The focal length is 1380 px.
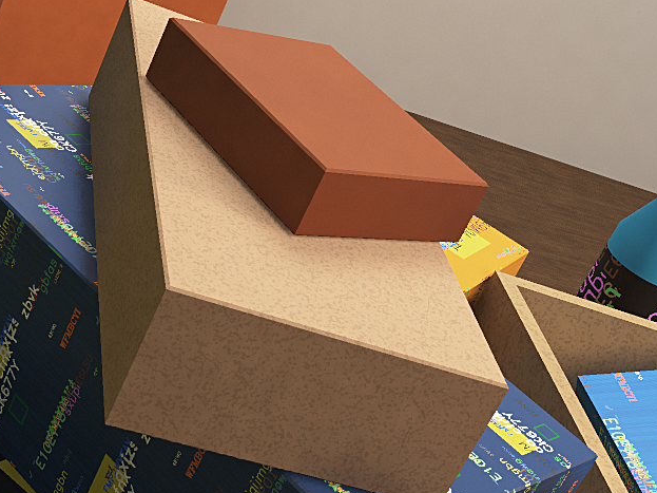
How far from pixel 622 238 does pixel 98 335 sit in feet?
1.303

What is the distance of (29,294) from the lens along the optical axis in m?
0.431

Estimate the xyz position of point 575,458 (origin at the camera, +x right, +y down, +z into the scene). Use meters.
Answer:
(0.080, 0.069, 0.452)

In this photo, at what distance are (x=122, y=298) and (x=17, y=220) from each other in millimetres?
71

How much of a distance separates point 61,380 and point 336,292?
0.102 meters

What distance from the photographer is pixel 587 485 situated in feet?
1.759

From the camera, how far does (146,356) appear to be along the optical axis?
0.347 m

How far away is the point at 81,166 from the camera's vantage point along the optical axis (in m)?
0.479

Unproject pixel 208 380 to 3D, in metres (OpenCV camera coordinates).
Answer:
(-0.031, 0.034, 0.354)

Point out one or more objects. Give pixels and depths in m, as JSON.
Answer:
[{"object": "box", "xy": [268, 310], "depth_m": 0.350}]

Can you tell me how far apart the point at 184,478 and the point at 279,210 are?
82mm

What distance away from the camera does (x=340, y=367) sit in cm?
35.9

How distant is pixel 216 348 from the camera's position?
0.349 meters

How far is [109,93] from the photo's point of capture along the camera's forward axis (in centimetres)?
49.1

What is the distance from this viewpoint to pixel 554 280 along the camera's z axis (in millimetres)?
2941
